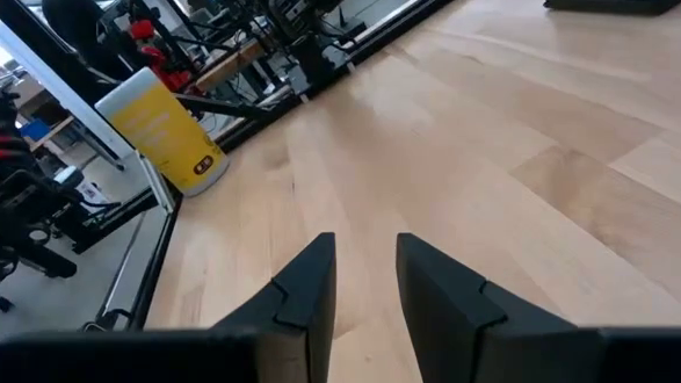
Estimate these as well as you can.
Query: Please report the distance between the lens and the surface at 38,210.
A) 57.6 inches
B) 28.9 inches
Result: B
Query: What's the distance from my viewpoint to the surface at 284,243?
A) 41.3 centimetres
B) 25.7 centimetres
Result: A
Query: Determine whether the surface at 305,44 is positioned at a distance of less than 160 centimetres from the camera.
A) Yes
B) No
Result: A
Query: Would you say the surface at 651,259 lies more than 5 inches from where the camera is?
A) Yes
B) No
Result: A
